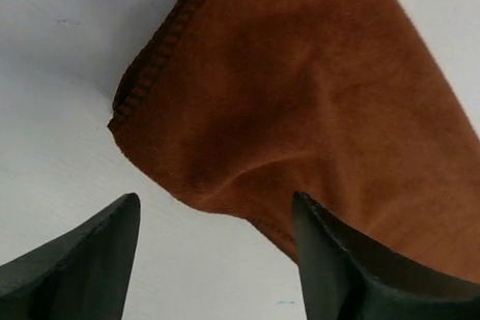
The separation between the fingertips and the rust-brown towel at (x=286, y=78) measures 0.067 m.
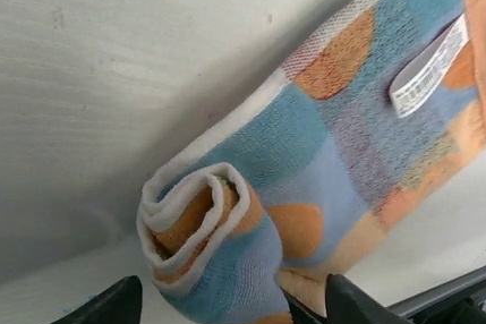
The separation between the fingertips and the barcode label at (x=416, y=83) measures 0.119 m.
